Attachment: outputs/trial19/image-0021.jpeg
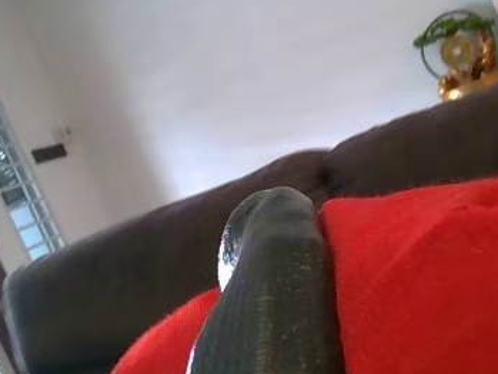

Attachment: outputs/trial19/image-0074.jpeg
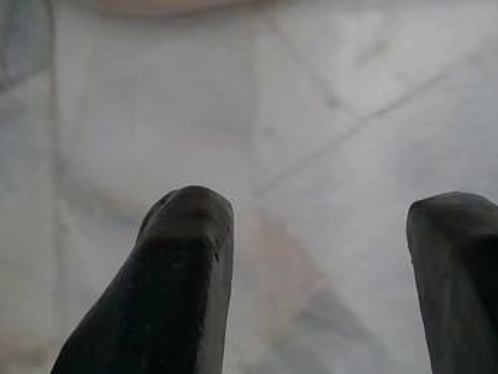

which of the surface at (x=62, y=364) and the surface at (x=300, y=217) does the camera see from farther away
the surface at (x=300, y=217)
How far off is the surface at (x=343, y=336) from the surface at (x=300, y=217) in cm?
around 13.9 centimeters
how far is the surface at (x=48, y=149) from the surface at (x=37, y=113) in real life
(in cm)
around 4.8 centimeters
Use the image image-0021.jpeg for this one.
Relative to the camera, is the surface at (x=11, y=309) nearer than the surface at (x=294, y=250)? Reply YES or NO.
NO
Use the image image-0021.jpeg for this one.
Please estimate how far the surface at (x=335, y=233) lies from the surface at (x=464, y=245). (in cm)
around 1.9 centimeters
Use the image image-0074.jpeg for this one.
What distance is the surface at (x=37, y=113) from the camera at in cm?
around 73.6 centimeters
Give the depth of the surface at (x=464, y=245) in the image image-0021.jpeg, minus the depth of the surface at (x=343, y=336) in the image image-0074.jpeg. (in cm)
-57.4 centimeters
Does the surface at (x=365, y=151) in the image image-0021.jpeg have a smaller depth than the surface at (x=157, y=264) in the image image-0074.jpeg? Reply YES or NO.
NO
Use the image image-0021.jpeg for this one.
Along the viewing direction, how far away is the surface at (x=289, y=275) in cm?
around 6.2 centimeters
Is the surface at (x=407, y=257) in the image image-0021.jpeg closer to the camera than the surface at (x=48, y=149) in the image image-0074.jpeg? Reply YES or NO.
YES
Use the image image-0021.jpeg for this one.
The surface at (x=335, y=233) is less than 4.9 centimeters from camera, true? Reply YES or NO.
NO
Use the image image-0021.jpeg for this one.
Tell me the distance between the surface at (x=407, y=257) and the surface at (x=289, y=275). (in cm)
around 1.3 centimeters
